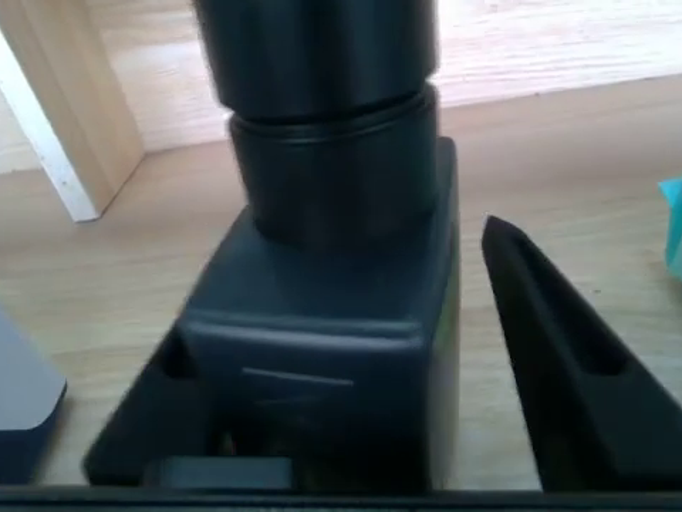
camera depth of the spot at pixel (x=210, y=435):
7 cm
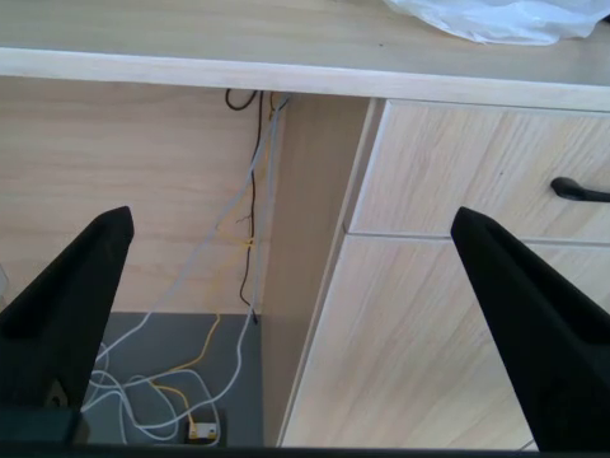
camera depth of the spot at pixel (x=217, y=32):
30 cm
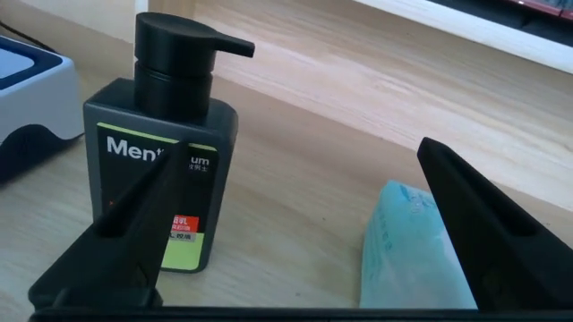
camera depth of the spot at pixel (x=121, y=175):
14 cm
